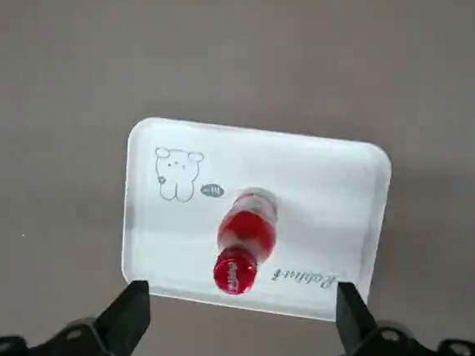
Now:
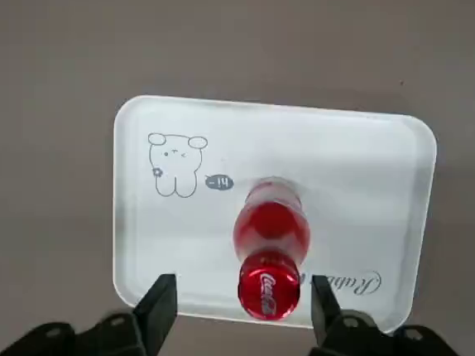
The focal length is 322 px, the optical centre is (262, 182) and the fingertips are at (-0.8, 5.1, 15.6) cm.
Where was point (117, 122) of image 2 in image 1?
[131, 138]
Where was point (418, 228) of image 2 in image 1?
[374, 235]
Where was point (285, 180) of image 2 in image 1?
[266, 191]
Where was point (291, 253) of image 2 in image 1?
[253, 250]
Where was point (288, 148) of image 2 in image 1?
[270, 165]
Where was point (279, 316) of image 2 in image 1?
[240, 292]
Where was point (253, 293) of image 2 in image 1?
[220, 275]
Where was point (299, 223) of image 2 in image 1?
[266, 229]
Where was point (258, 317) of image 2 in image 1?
[226, 292]
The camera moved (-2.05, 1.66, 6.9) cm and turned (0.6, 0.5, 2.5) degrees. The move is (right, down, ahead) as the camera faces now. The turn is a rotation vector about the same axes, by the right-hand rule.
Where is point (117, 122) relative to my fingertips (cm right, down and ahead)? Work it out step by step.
In image 1: (131, 138)
Lens distortion: small
Corrected for the turn = (131, 138) rotated by (-0.6, -0.5, -2.5) degrees = (126, 147)
Disparity in y = 147 − 122 = 25 px
Pixels from centre = 147 − 182 = -35 px
Depth = (focal length × move down − pixels from centre × move ahead) ÷ disparity = (322 × 1.66 − (-35) × 6.9) ÷ 25 = (534.52 − (-241.5)) ÷ 25 = 776.02 ÷ 25 = 31.0 cm
Right of the camera = (x − centre x) × depth ÷ focal length = (117 − 262) × 31.0 ÷ 322 = -14.0 cm
Down from the camera = (y − centre y) × depth ÷ focal length = (122 − 182) × 31.0 ÷ 322 = -5.8 cm
From the fingertips = (right, down, depth) − fingertips = (-14.0, -5.8, 31.0) − (-0.8, 5.1, 15.6) = (-13.2, -10.9, 15.4) cm
Between the fingers? no
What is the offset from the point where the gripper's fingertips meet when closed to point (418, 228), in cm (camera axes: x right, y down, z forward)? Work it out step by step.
In image 1: (374, 235)
Lens distortion: small
Corrected for the turn = (374, 235) rotated by (-0.6, -0.5, -2.5) degrees = (373, 233)
Disparity in x = 373 − 418 = -45 px
Pixels from centre = 373 − 262 = 111 px
Depth = (focal length × move right − pixels from centre × move ahead) ÷ disparity = (322 × (-2.05) − 111 × 6.9) ÷ (-45) = (-660.1 − 765.9) ÷ (-45) = -1426 ÷ (-45) = 31.7 cm
Right of the camera = (x − centre x) × depth ÷ focal length = (418 − 262) × 31.7 ÷ 322 = 15.4 cm
Down from the camera = (y − centre y) × depth ÷ focal length = (228 − 182) × 31.7 ÷ 322 = 4.5 cm
From the fingertips = (right, down, depth) − fingertips = (15.4, 4.5, 31.7) − (-0.8, 5.1, 15.6) = (16.2, -0.6, 16.1) cm
Between the fingers? no
